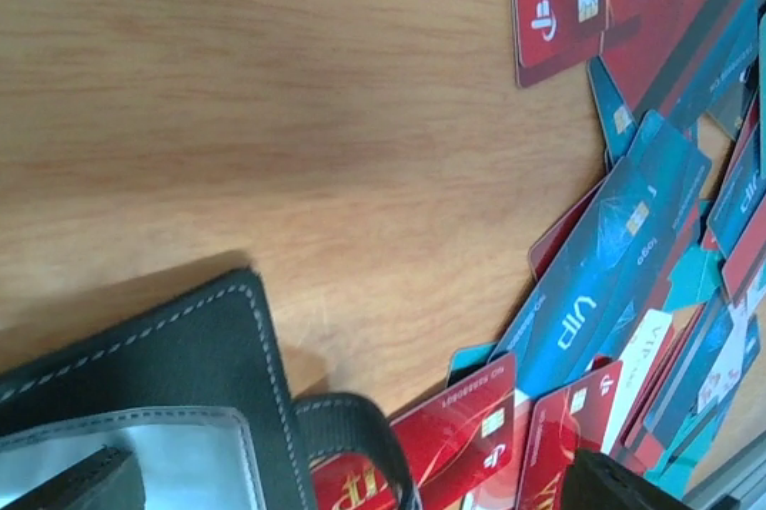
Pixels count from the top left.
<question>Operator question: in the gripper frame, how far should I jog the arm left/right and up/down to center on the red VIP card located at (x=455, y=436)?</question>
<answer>The alignment correction needed for the red VIP card located at (x=455, y=436) in the gripper's own frame is 34 millimetres right and 55 millimetres down.</answer>
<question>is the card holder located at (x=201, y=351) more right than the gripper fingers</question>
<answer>no</answer>
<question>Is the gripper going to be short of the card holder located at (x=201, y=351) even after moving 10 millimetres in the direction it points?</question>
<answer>yes</answer>
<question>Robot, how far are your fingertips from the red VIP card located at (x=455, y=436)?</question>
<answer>The straight-line distance between the gripper tips and the red VIP card located at (x=455, y=436) is 99 millimetres.</answer>
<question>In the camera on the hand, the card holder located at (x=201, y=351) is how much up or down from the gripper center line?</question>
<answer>To bring the jaws onto the card holder located at (x=201, y=351) vertically in the wrist view, the gripper should travel 10 millimetres up.</answer>
